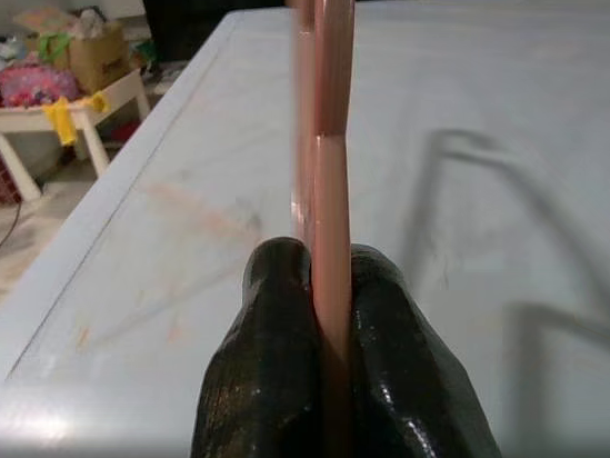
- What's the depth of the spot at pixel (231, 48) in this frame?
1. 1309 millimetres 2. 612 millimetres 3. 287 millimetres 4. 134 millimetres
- 2
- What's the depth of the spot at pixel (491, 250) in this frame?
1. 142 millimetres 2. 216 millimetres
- 2
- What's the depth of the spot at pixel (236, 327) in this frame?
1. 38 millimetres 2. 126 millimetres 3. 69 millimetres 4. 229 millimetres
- 3
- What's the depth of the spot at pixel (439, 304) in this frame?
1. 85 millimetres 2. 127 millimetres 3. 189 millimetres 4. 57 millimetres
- 3
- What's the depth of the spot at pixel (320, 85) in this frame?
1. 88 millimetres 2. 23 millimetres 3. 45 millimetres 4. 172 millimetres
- 1
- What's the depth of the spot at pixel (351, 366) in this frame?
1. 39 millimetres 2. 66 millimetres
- 2
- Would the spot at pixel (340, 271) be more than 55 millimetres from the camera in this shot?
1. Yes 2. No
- 1
